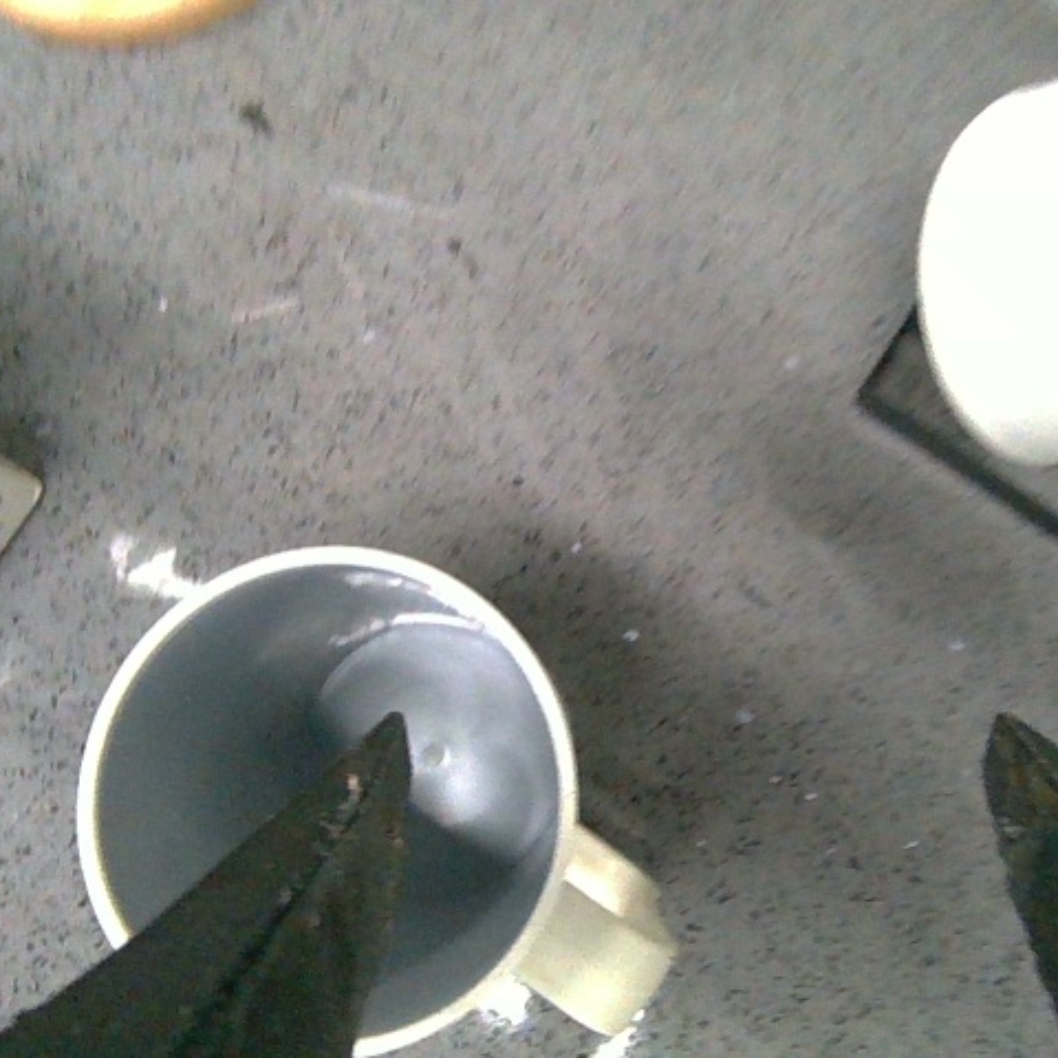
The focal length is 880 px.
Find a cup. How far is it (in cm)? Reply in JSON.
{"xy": [234, 739], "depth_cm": 17.4}
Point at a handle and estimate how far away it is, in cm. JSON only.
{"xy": [600, 957], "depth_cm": 14.8}
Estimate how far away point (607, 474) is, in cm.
25.5
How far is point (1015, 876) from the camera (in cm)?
9.7
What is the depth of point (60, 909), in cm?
22.8
